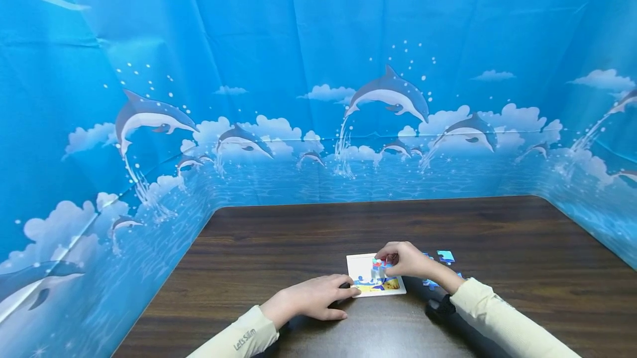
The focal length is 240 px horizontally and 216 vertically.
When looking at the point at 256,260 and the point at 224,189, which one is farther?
the point at 224,189

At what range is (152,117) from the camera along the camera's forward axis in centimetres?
53.4

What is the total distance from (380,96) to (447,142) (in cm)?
22.3

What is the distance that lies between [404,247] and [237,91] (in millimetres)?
536

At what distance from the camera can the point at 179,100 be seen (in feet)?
1.87

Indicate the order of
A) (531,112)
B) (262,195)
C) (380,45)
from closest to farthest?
(380,45)
(531,112)
(262,195)

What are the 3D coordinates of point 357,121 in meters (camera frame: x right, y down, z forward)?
(0.079, -0.160, 0.589)

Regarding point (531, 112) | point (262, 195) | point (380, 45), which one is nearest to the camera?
point (380, 45)

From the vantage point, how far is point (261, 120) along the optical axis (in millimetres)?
601

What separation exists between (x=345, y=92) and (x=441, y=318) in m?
0.53

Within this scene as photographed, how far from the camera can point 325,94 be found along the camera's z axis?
54.9 centimetres

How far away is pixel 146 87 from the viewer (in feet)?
1.67

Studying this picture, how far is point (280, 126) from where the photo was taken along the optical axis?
1.993 feet

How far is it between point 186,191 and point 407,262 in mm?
585

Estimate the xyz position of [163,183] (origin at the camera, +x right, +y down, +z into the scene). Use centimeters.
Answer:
(-39.7, 1.4, 57.7)

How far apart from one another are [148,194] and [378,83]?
0.59 metres

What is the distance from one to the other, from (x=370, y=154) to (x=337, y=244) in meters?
0.28

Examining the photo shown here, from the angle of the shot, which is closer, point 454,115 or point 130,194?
point 130,194

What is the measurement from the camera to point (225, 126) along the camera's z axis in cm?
61.8

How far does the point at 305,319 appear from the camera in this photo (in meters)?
0.44

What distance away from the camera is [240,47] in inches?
19.95

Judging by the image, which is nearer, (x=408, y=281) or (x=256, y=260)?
(x=408, y=281)

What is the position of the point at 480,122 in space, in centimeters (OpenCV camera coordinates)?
(37.0, -14.9, 56.4)
